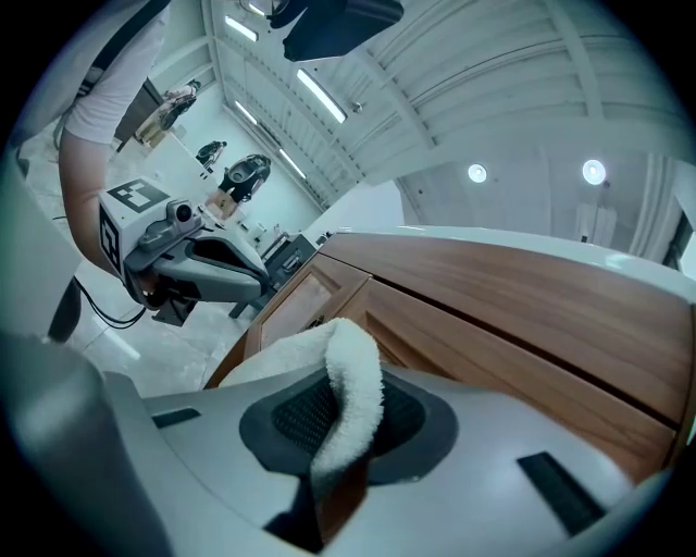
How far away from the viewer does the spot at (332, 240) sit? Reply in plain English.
Maybe 0.44m.
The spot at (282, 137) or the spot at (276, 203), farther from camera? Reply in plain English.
My answer is the spot at (276, 203).
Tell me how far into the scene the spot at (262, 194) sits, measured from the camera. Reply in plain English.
5.16m or so.
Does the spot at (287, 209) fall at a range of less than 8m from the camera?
yes
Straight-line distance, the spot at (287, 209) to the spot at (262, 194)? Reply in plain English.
Roughly 1.09m in a straight line.
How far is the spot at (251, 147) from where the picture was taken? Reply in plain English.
The depth is 4.52m.
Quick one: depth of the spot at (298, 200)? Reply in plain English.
Roughly 5.75m.
